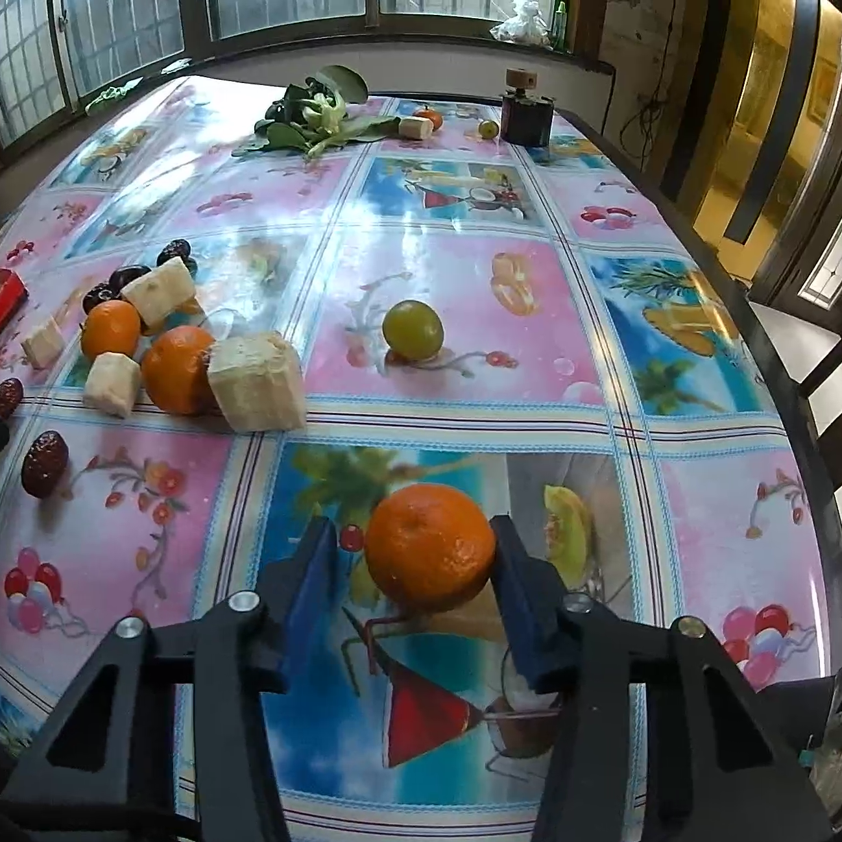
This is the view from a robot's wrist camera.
Planning a pinch grasp: is the green fruit at (412, 329) narrower than the 36 millimetres finger gap? Write 1 for yes and 0 for no.
1
Please work out how wide the orange at (430, 545) is. (Unit: mm)
Around 33 millimetres.
When you look at this photo, can you tell me which of the two, the orange at (430, 545) or the green fruit at (412, 329), is positioned farther away from the camera that took it?
The green fruit.
Can you tell how far the dark jar at (527, 114) is from the camera? (Unit: mm)
Around 311 millimetres.
